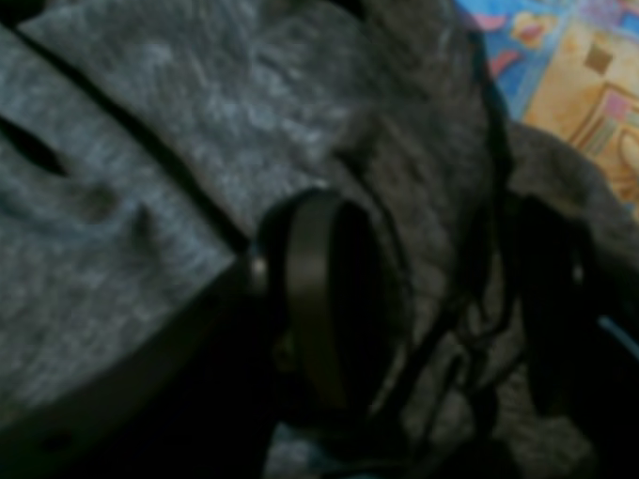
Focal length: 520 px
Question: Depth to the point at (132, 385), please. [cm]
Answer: Around 7.0 cm.

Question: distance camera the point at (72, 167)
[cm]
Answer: Estimated at 15.8 cm.

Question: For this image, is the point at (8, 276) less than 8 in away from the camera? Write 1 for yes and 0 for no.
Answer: 1

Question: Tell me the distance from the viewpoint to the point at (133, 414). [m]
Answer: 0.065 m or so.

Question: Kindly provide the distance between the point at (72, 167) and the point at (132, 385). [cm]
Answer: My estimate is 10.4 cm.

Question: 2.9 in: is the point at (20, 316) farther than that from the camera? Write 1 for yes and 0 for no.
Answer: 1

